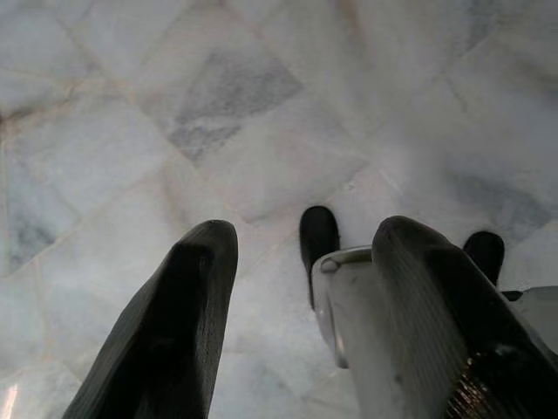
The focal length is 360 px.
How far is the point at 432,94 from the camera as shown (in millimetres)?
633

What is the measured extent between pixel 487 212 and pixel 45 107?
862mm

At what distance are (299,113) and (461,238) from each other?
375 millimetres

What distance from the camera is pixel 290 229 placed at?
2.171 feet

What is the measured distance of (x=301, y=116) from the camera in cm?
65.0

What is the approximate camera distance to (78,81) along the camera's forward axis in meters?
0.68

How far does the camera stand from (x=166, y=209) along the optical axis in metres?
0.68

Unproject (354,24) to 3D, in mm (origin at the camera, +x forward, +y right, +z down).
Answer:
(637, 129, -337)

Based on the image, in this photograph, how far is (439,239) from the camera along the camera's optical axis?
91mm

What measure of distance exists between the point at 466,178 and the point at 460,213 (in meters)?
0.06

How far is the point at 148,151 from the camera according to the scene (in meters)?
0.68

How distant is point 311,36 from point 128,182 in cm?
44.1

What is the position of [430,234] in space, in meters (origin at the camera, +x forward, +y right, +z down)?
(0.093, 0.039, 0.006)

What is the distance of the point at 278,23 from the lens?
0.65 metres

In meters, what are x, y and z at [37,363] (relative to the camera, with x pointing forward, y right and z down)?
(0.714, -0.500, 0.311)

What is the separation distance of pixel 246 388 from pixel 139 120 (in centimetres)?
55.8

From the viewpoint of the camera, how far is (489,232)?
2.087 ft

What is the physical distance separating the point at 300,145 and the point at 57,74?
493mm
